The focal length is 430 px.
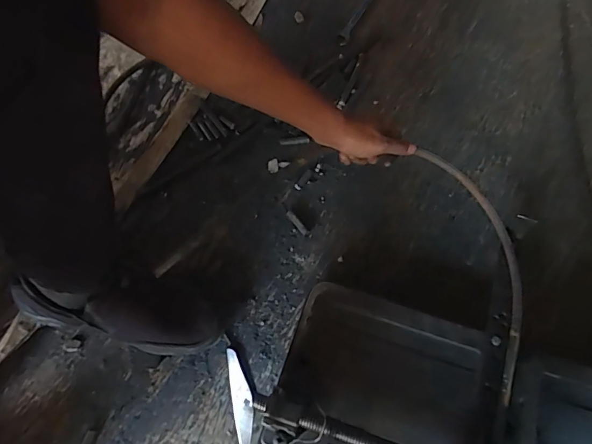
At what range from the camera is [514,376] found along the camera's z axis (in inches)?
18.54

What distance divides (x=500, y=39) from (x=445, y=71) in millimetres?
127

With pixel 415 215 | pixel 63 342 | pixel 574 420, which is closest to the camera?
pixel 574 420

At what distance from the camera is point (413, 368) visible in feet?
1.621

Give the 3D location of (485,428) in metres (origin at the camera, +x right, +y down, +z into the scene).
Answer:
(0.203, 0.221, 0.455)

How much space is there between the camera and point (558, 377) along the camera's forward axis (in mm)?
488

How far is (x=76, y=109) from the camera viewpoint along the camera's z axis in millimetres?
270

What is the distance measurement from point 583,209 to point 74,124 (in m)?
0.685

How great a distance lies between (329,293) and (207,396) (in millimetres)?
205

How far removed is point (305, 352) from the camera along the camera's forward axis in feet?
1.631

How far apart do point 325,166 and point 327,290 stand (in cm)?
23.8

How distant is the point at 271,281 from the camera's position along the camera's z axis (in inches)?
24.18

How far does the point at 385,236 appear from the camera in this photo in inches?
25.18

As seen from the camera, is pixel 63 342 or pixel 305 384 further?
pixel 63 342

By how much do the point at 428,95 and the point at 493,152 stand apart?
5.96 inches

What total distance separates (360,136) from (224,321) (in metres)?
0.295

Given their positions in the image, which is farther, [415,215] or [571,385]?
[415,215]

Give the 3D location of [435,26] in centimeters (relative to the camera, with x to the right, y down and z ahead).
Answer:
(27.0, -37.7, 82.4)

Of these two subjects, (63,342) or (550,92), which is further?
(550,92)

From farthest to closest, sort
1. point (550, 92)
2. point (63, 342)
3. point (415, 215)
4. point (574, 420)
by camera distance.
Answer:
point (550, 92) > point (415, 215) > point (63, 342) > point (574, 420)

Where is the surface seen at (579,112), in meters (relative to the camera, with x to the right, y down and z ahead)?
(0.475, -0.182, 0.713)

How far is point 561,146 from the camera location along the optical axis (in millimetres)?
676

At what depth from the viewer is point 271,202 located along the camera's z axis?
66.7cm
